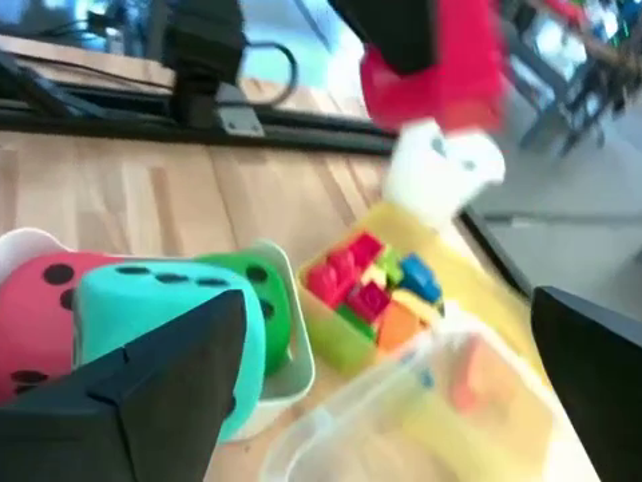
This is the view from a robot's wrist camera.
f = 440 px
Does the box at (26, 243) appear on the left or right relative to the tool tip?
Left.
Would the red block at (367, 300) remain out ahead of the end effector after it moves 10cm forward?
Yes.
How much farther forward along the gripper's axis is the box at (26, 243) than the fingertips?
~16.5cm.
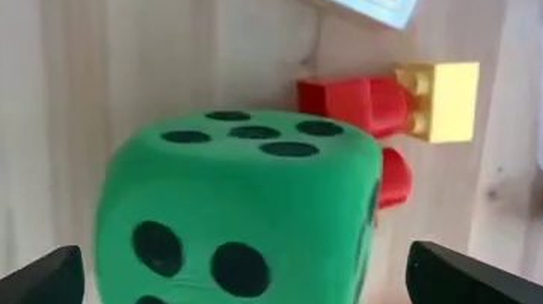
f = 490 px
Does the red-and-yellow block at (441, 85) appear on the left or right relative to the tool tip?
Right.
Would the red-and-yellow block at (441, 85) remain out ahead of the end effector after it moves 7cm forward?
Yes.
